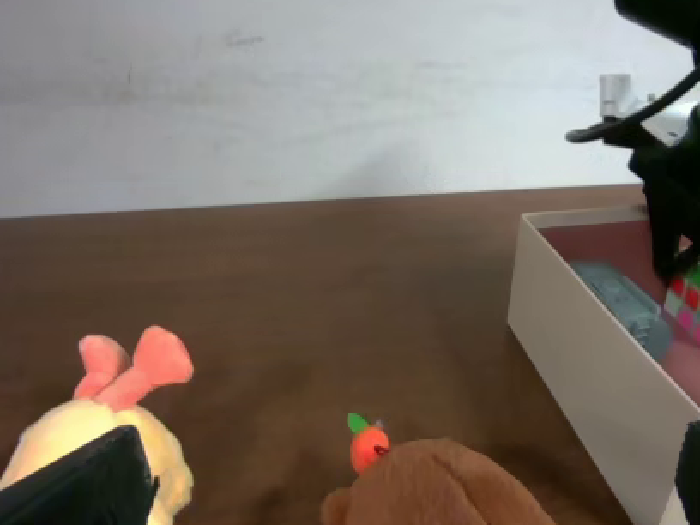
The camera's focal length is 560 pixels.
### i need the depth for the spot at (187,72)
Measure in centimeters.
It's 56.0 cm away.

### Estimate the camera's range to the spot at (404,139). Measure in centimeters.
60.8 cm, roughly.

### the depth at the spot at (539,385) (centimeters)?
The camera is 35.8 cm from the spot at (539,385).

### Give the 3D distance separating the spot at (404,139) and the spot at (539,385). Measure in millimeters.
Just about 337 mm.

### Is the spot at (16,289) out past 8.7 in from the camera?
yes

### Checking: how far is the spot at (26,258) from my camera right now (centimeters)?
Looks like 54.0 cm.

